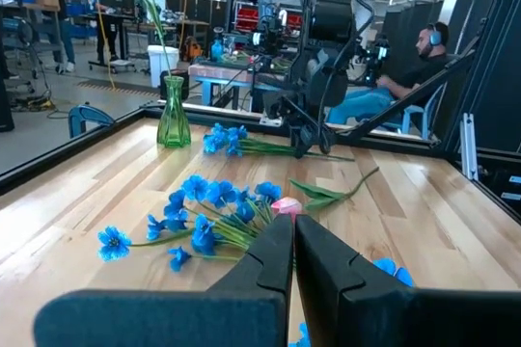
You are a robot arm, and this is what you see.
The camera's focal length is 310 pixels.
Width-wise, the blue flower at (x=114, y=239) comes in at 2.6 cm.
